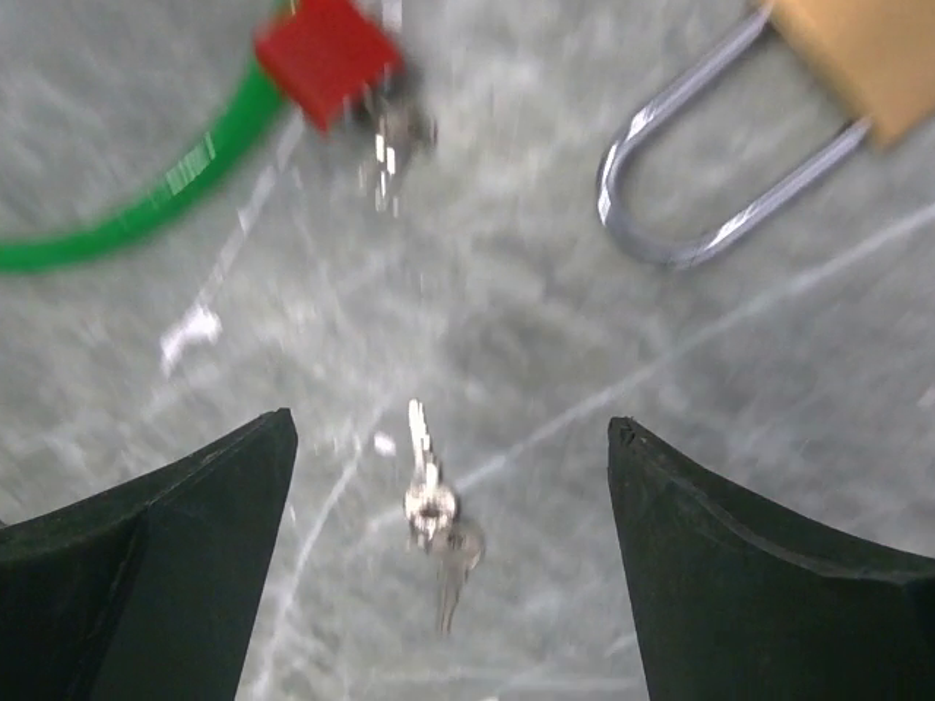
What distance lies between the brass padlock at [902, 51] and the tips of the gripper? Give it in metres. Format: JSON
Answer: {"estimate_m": 0.152}
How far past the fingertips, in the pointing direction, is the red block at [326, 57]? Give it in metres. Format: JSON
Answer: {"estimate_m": 0.100}
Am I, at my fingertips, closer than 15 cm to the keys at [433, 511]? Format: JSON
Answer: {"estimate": true}
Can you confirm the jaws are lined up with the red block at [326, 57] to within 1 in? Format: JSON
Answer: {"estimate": false}
